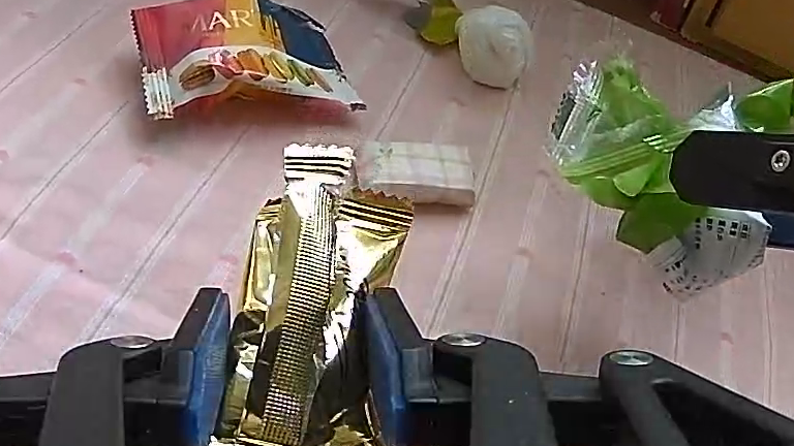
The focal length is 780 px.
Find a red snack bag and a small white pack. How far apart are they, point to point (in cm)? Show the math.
Red snack bag: at (241, 55), depth ≈ 27.7 cm
Small white pack: at (414, 173), depth ≈ 26.8 cm
Gap across the image ≈ 7.4 cm
Depth gap = 27.7 - 26.8 = 0.9 cm
Straight-line distance = √(gap across the image² + depth gap²) = √(7.4² + 0.9²) = 7.5 cm
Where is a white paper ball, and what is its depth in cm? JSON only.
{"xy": [494, 44], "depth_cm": 32.9}
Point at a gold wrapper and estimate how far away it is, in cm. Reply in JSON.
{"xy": [308, 349], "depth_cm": 12.9}
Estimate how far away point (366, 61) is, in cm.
33.5
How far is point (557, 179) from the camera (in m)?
0.300
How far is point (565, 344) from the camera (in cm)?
23.8
